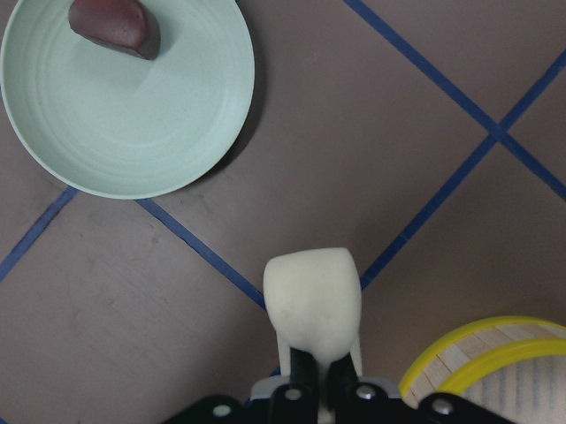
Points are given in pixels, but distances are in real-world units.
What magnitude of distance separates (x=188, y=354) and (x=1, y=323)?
16.8cm

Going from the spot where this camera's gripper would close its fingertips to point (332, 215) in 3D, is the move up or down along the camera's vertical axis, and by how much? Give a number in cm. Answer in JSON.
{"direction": "up", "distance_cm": 5.4}

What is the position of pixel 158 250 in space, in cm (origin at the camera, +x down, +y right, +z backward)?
(3.4, -11.1, -35.3)

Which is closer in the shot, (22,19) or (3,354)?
(22,19)

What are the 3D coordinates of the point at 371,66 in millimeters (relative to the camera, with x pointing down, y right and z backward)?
(-121, 71, -341)

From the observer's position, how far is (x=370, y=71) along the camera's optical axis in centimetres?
34.1

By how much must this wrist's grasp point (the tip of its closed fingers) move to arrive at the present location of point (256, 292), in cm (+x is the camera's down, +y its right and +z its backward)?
(1.2, -3.9, -19.5)

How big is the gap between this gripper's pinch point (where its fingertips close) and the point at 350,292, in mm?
30

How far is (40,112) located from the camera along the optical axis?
13.21 inches

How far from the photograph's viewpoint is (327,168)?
34.7cm

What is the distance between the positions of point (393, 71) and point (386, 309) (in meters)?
0.203

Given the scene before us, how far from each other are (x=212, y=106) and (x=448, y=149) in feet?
0.661

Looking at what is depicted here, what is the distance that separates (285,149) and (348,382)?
24.7 centimetres

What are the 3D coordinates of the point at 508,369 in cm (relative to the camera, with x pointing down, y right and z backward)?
(12.8, 17.9, -32.8)

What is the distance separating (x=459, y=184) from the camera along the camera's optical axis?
34.7 centimetres

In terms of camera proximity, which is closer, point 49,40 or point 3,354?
point 49,40

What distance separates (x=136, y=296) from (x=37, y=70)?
0.205 meters

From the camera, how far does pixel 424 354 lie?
14.03 inches

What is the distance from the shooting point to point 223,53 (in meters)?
0.335

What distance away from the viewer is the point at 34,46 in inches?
13.06

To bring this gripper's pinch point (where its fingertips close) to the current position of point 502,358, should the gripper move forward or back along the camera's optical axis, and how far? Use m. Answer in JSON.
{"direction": "forward", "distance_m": 0.133}

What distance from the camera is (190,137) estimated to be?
1.123 feet

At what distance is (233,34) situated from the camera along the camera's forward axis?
32.3 cm

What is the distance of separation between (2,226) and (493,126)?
0.428 metres
